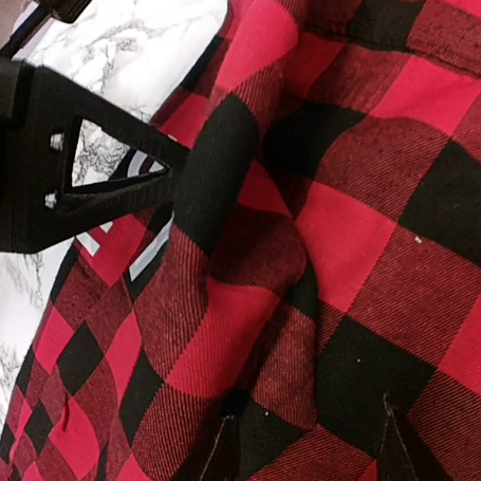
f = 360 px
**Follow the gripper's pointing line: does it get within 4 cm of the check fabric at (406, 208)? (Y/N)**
N

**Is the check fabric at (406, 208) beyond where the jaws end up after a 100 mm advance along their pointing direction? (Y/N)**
N

